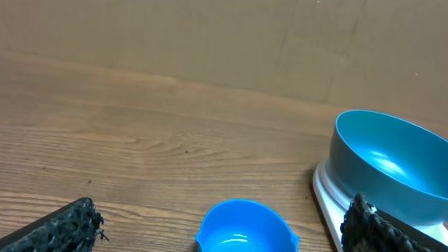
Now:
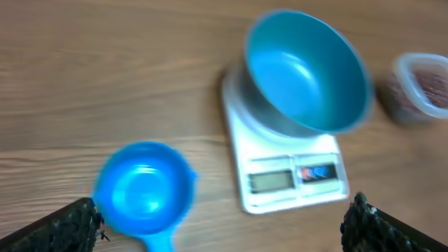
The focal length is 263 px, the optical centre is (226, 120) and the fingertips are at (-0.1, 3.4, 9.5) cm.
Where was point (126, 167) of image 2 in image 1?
[221, 231]
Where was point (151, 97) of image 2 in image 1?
[247, 182]
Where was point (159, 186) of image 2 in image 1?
out of view
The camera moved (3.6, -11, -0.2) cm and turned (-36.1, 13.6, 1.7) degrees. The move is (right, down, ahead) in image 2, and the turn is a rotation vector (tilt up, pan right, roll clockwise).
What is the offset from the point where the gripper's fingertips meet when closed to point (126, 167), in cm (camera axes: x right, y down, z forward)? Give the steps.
Same point in image 1: (221, 231)
Lens distortion: small
Corrected for the turn = (221, 231) rotated by (36.1, -13.6, -1.7) degrees = (158, 59)
Parallax in y = 59 - 167 = -108 px
Pixels from centre = 59 - 120 = -61 px
Depth = (focal length * move down - pixels from centre * move ahead) / parallax = (263 * (-11) - (-61) * (-0.2)) / (-108) = (-2893 - 12.2) / (-108) = -2905.2 / (-108) = 26.9 cm
Right of the camera = (x - centre x) * depth / focal length = (126 - 226) * 26.9 / 263 = -10.2 cm
Down from the camera = (y - centre y) * depth / focal length = (167 - 120) * 26.9 / 263 = 4.8 cm
From the fingertips = (right, down, depth) - fingertips = (-10.2, 4.8, 26.9) - (-0.1, 3.4, 9.5) = (-10.1, 1.4, 17.4) cm
If I closed now, would that point be between the fingertips? no
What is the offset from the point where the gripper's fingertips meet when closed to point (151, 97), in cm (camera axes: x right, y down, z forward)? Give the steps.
Same point in image 1: (247, 182)
Lens distortion: small
Corrected for the turn = (247, 182) rotated by (36.1, -13.6, -1.7) degrees = (181, 8)
Parallax in y = 8 - 97 = -89 px
Pixels from centre = 8 - 120 = -112 px
Depth = (focal length * move down - pixels from centre * move ahead) / parallax = (263 * (-11) - (-112) * (-0.2)) / (-89) = (-2893 - 22.4) / (-89) = -2915.4 / (-89) = 32.8 cm
Right of the camera = (x - centre x) * depth / focal length = (151 - 226) * 32.8 / 263 = -9.4 cm
Down from the camera = (y - centre y) * depth / focal length = (97 - 120) * 32.8 / 263 = -2.9 cm
From the fingertips = (right, down, depth) - fingertips = (-9.4, -2.9, 32.8) - (-0.1, 3.4, 9.5) = (-9.3, -6.3, 23.3) cm
If I closed now, would that point be between the fingertips? no
